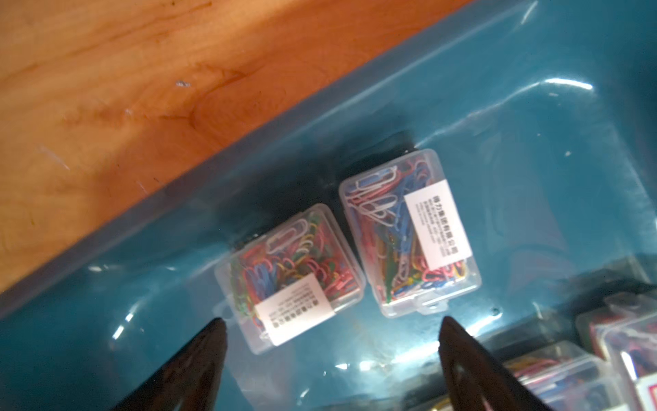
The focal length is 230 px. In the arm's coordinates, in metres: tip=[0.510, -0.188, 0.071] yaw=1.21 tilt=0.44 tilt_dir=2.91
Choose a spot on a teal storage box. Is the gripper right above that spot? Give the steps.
Teal storage box: at (533, 142)
Going straight down, the gripper lands at: (335, 304)
Offset right in the picture: about 0.107 m
Offset up in the picture: about 0.078 m
Picture right, in the arm's axes = (cos(yaw), sin(yaw)) = (cos(1.21), sin(1.21)) = (0.353, 0.936)
Picture up, in the arm's axes = (-sin(yaw), cos(yaw)) = (-0.936, 0.353)
Move = offset right * picture right + offset up * picture up = 0.107 * (0.353, 0.936) + 0.078 * (-0.936, 0.353) = (-0.035, 0.128) m
Goal = tip + move = (0.510, -0.188) + (-0.035, 0.128) = (0.475, -0.060) m
Length of the move = sqrt((-0.035)^2 + 0.128^2) = 0.133 m
Lined up (within 0.02 m)? 0.133 >= 0.02, so no
